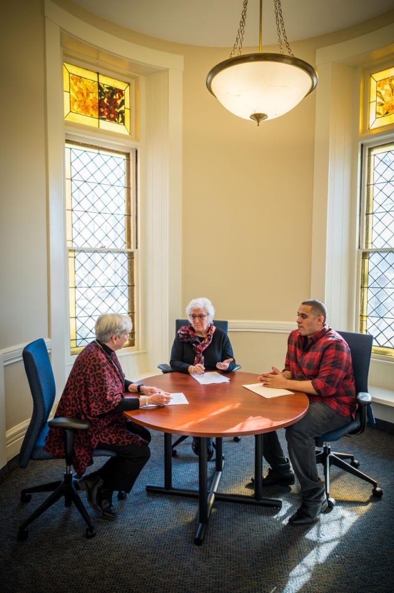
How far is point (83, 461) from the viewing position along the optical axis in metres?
2.28

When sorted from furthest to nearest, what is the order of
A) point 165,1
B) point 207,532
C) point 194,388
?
point 165,1 → point 194,388 → point 207,532

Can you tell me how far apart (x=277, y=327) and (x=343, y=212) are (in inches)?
50.7

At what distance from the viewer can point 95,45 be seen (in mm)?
3713

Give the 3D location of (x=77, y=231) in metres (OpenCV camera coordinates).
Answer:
(-1.10, -0.60, 3.95)

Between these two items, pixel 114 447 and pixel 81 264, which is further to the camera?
pixel 81 264

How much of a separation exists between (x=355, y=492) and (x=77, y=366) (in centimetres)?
193

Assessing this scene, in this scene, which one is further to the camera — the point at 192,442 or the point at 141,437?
the point at 192,442

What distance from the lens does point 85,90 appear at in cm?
396

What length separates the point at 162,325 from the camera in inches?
171

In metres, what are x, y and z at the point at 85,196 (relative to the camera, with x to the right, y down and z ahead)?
(-1.04, -0.93, 3.99)

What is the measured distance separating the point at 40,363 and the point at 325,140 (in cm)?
323

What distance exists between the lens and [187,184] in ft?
14.3

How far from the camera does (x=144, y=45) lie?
405 centimetres

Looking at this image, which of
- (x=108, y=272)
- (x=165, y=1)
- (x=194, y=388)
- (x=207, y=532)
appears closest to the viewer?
(x=207, y=532)

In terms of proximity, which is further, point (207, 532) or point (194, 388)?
point (194, 388)

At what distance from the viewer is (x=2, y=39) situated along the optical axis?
9.69 ft

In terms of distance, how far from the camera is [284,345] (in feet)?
14.4

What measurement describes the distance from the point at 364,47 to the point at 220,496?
3819 mm

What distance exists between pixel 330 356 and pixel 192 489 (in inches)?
48.9

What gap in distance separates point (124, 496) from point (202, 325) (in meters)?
1.26

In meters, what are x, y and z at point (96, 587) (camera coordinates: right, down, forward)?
(-0.45, 1.30, 1.91)

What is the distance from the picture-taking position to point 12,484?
2830 millimetres
